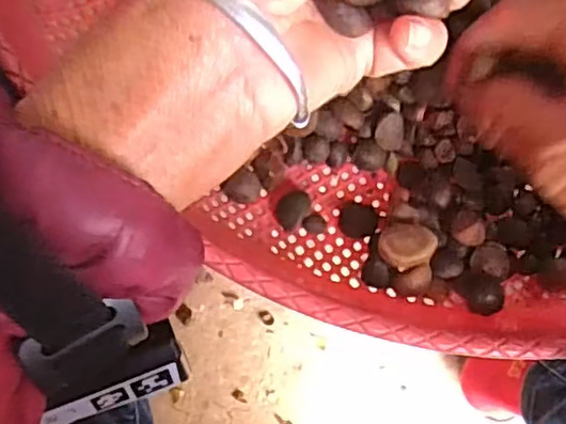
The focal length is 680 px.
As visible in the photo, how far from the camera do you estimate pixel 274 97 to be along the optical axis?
8.38 inches

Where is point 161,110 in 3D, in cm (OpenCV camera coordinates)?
(-3.5, -2.8, 20.0)

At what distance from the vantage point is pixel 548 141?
23.2 centimetres

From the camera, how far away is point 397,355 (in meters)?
0.680

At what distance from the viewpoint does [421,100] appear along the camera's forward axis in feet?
1.036

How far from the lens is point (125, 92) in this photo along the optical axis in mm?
196

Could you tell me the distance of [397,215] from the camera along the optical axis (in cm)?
31.1

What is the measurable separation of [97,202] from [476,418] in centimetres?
59.1

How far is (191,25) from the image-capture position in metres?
0.197

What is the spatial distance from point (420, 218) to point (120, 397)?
0.154 metres

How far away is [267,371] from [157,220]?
50.9 cm

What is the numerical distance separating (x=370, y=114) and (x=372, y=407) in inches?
17.33

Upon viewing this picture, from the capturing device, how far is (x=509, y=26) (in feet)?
0.824

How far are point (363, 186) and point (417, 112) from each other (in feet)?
0.136

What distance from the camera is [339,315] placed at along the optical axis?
26.1cm

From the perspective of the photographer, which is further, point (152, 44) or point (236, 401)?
point (236, 401)

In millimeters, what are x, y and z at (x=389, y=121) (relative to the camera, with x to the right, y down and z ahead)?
(48, -40, 315)

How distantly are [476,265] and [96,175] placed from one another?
0.189 metres

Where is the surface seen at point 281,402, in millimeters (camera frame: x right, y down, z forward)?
(-2, 193, 669)
